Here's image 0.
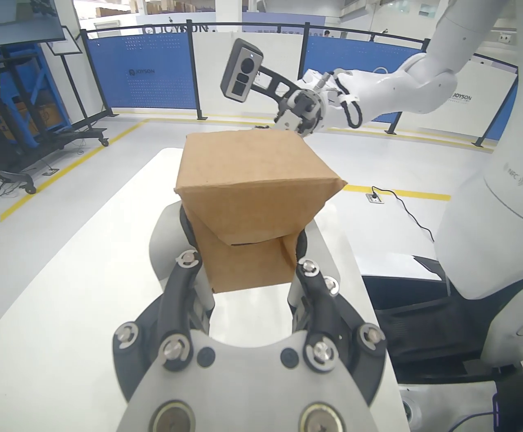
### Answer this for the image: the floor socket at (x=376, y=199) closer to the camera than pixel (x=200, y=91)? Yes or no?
yes

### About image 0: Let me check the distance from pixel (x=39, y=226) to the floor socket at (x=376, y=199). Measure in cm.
~254.0 centimetres

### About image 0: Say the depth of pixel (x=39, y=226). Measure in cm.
~124.3 centimetres

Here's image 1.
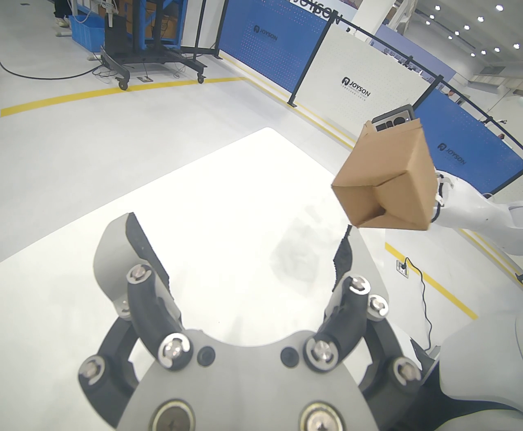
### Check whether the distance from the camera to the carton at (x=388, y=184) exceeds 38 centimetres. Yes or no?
no

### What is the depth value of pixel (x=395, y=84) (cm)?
~225.0 centimetres

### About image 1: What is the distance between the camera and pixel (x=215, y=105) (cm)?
~208.7 centimetres

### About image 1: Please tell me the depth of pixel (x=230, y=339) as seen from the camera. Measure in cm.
~30.0 centimetres

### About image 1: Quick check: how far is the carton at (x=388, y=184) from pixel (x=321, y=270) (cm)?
~31.2 centimetres

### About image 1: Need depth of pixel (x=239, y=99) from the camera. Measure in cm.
~241.7 centimetres

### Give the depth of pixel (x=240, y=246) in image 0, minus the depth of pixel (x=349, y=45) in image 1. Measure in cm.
-216.6 centimetres

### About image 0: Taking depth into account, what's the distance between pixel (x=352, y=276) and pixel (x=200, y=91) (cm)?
~328.9 centimetres

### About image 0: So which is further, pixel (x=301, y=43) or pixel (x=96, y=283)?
pixel (x=301, y=43)

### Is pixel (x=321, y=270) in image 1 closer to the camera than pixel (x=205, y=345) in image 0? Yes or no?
no

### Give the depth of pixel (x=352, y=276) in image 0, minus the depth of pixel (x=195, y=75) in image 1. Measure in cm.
-201.2 centimetres

